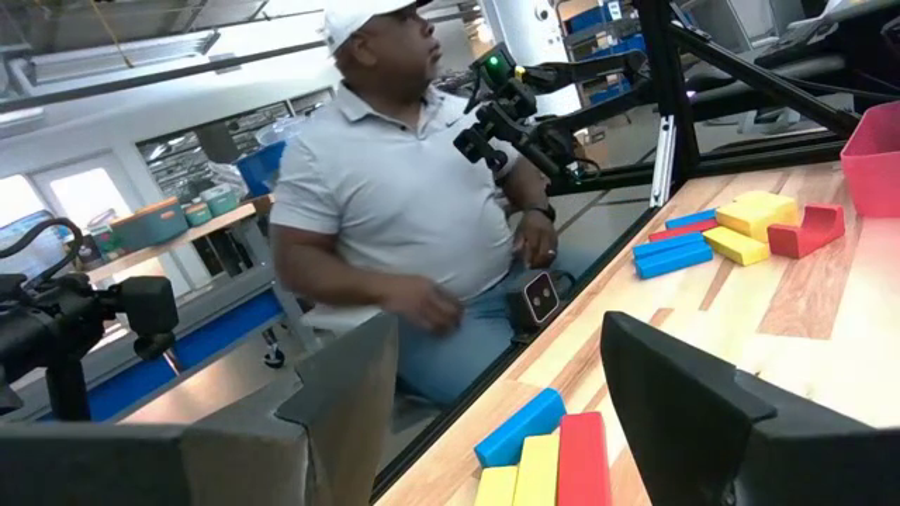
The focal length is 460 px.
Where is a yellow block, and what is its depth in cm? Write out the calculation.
Location: (536, 482)
Edge pixels: (520, 468), (556, 470)
Span in the image = sqrt((556 - 520)**2 + (470 - 468)**2) = 36 px
True span ~ 2.4 cm
Depth = focal length * true span / span in the image = 460 * 2.4 / 36 = 30.7 cm
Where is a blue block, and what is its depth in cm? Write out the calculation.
Location: (536, 420)
Edge pixels: (483, 466), (561, 399)
Span in the image = sqrt((561 - 483)**2 + (466 - 399)**2) = 103 px
True span ~ 7.7 cm
Depth = focal length * true span / span in the image = 460 * 7.7 / 103 = 34.4 cm
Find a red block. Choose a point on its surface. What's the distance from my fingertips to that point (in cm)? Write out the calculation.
Where the fingertips would meet: pixel (500, 333), depth ~ 10.9 cm
Red block: pixel (582, 482), depth ~ 27.2 cm
Ahead = object depth - fingertip depth = 27.2 - 10.9 = 16.3 cm
Right of the fingertips ~ 6.5 cm
Down from the fingertips ~ 11.8 cm
Straight-line distance = sqrt(ahead**2 + right**2 + down**2) = sqrt(16.3**2 + 6.5**2 + 11.8**2) = 21.1 cm
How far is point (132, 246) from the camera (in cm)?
153.9
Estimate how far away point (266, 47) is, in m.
4.374
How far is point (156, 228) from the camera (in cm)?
153.7
